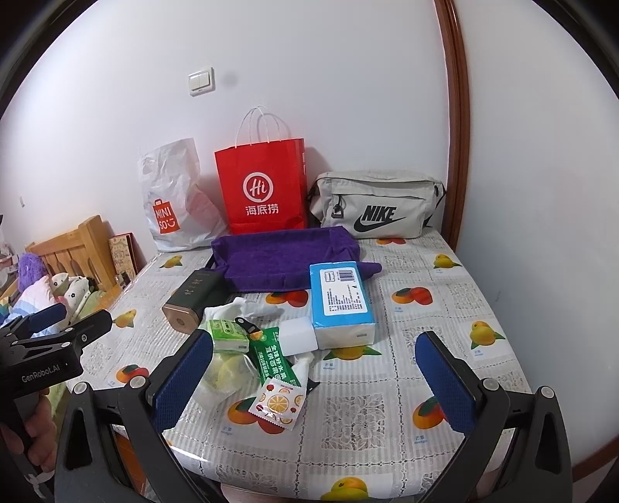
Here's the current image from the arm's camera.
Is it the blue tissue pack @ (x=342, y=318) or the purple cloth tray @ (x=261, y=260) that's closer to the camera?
the blue tissue pack

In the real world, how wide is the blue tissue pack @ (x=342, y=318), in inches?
3.5 in

